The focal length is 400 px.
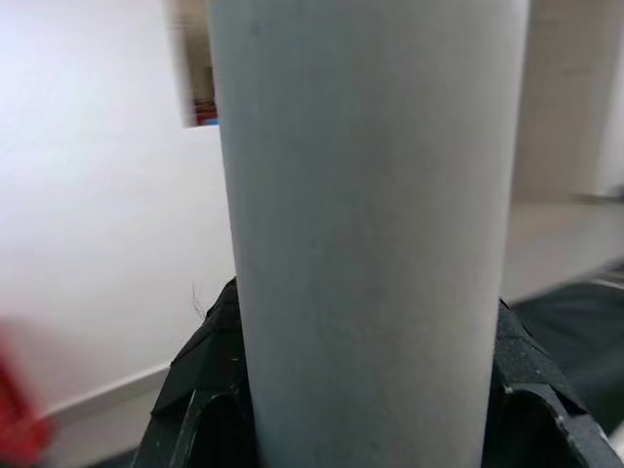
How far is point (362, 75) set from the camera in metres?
0.047

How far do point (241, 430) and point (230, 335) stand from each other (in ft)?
0.052

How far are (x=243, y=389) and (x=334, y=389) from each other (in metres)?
0.016

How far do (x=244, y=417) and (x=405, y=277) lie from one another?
0.111 feet

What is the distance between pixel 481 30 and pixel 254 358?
54 millimetres

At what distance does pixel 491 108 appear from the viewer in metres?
0.053

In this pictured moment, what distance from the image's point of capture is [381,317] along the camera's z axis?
0.186 ft

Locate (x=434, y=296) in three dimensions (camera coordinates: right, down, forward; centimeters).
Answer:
(1.8, 1.0, 5.7)

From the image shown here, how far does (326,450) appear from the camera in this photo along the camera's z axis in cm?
5.7

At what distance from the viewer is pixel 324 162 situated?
0.051 metres

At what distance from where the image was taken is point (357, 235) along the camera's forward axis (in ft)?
0.176

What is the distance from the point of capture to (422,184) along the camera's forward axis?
53 mm

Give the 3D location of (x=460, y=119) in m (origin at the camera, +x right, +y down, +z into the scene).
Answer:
(0.020, -0.014, 0.052)

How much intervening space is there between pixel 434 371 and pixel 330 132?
0.122 ft

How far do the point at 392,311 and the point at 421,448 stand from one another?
2.0 centimetres

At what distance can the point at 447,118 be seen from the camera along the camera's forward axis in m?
0.051

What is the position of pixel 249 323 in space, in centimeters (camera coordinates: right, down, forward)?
(-1.0, 1.4, 6.0)

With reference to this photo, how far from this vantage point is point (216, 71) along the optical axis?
0.057 meters
